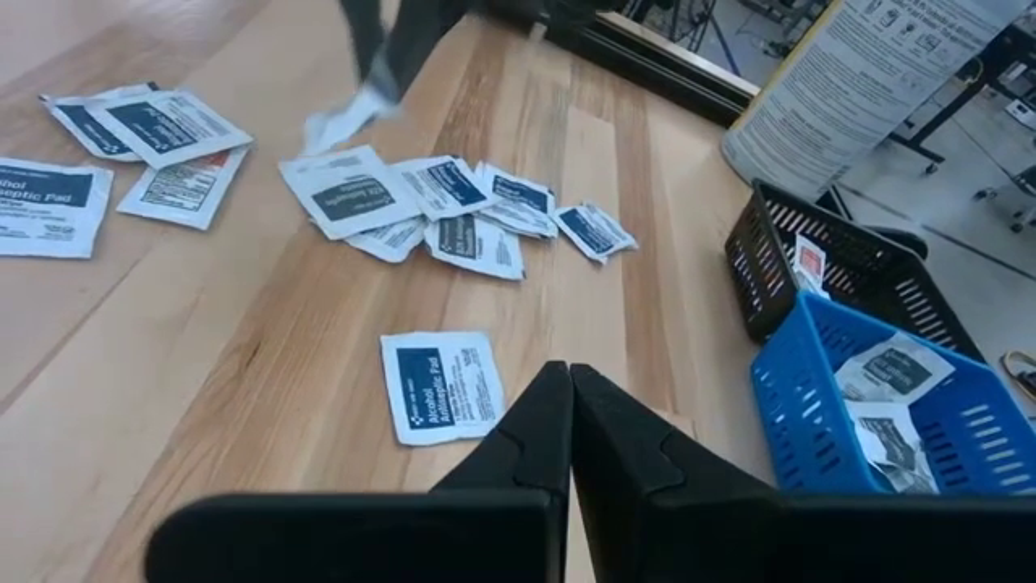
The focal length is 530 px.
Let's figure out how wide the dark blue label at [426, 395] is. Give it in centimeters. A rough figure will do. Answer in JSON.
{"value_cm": 2}

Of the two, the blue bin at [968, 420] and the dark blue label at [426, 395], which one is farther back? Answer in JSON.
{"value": "blue bin"}

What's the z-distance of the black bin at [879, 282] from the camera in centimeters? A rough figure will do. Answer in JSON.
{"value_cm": 40}

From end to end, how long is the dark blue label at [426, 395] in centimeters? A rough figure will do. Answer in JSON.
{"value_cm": 4}

